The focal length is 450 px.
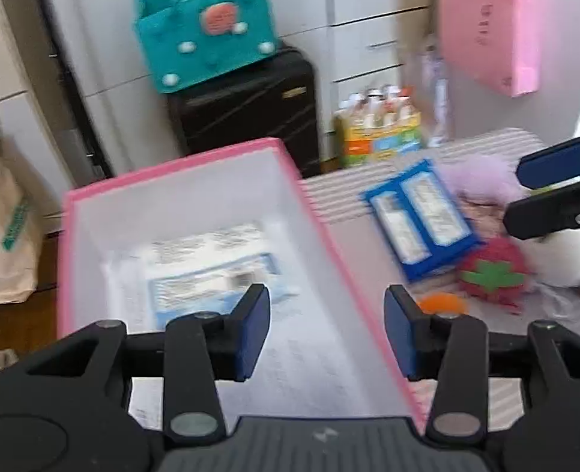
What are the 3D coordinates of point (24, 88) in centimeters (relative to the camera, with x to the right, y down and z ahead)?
(-74.4, -38.4, 103.3)

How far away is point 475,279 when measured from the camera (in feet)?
1.246

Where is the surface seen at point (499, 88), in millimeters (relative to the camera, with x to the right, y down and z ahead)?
(500, -346, 948)

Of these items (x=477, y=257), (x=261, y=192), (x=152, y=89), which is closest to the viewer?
(x=477, y=257)

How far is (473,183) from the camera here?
1.444 feet

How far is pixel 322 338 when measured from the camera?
1.254 feet

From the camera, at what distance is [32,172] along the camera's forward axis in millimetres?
1212

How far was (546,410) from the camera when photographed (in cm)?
5.9

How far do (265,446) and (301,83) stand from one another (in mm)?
1019

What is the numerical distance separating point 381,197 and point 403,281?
0.332 feet

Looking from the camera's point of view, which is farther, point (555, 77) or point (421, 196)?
point (555, 77)

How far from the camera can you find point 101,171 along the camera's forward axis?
121.3 cm

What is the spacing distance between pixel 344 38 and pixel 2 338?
1371 mm

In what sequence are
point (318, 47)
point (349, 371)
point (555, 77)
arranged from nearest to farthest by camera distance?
point (349, 371)
point (555, 77)
point (318, 47)

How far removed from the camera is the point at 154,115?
1.151 meters

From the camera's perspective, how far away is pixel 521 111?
1005 mm

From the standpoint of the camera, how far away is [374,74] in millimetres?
1334

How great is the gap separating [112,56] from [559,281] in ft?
3.450

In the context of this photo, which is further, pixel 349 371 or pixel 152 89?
pixel 152 89

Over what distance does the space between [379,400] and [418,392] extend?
0.051m

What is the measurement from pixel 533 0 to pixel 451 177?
2.259 ft

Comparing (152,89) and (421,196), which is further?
(152,89)

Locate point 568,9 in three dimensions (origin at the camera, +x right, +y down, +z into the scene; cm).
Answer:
(58.7, -46.8, 72.5)
